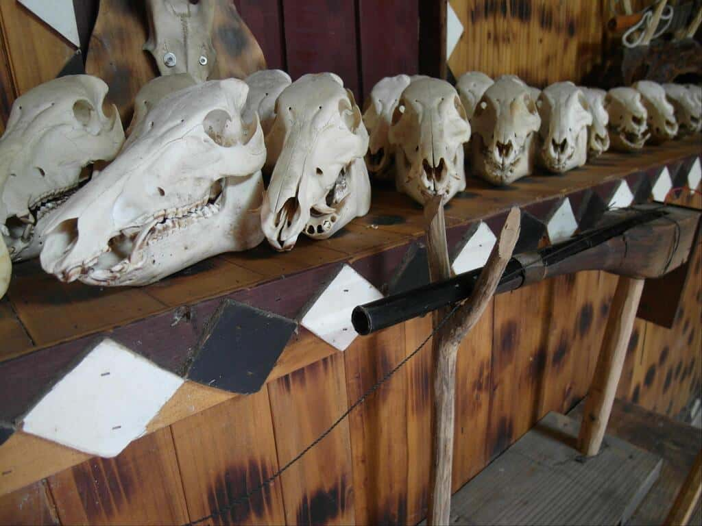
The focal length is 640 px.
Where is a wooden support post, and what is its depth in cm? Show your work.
Location: (609, 364)
Endpoints: (586, 455), (633, 279)
Apparent size = √((633 − 586)² + (455 − 279)²) = 182 px
True size ≈ 38.4 cm
Distance = focal length × true size / apparent size = 640 × 38.4 / 182 = 135.0 cm
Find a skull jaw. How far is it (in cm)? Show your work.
Location: (187, 240)
Endpoints: (59, 279), (259, 205)
Apparent size = √((259 − 59)² + (279 − 205)²) = 213 px
True size ≈ 24.9 cm
Distance = focal length × true size / apparent size = 640 × 24.9 / 213 = 74.8 cm
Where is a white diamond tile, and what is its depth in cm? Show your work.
Location: (103, 401)
Endpoints: (25, 431), (170, 372)
Apparent size = √((170 − 25)² + (431 − 372)²) = 157 px
True size ≈ 15.6 cm
Distance = focal length × true size / apparent size = 640 × 15.6 / 157 = 63.6 cm
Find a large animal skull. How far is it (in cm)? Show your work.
Location: (167, 194)
Endpoints: (59, 279), (256, 118)
Apparent size = √((256 − 59)² + (279 − 118)²) = 254 px
True size ≈ 27.7 cm
Distance = focal length × true size / apparent size = 640 × 27.7 / 254 = 69.8 cm
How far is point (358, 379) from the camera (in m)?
1.023
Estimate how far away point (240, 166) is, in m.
0.747
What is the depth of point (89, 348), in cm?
61.2
